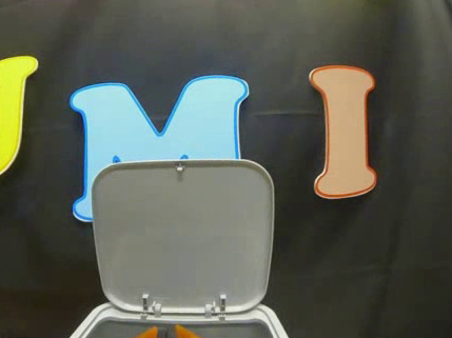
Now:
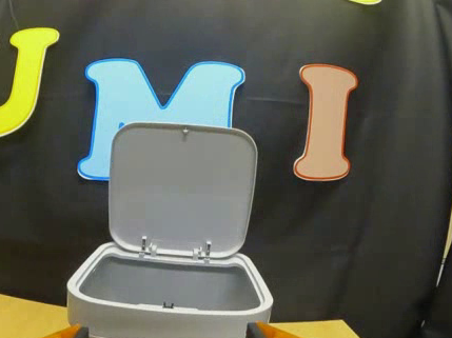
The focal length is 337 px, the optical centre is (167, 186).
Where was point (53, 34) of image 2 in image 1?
[31, 62]
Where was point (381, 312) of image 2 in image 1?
[423, 329]
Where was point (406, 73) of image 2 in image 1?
[423, 65]
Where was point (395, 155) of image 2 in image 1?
[424, 159]
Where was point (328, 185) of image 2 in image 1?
[354, 201]
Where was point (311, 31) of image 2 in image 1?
[315, 29]
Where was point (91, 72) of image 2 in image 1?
[76, 101]
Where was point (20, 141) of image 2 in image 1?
[10, 183]
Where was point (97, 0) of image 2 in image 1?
[76, 20]
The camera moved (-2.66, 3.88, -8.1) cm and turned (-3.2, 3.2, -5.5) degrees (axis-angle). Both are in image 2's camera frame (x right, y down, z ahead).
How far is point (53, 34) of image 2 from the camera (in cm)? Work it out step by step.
Same point in image 1: (31, 62)
Lens distortion: too large to triangulate
Depth by eye ≈ 68.1 cm
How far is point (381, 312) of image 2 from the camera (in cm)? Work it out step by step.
Same point in image 1: (423, 329)
Lens distortion: too large to triangulate
Depth by eye ≈ 70.4 cm
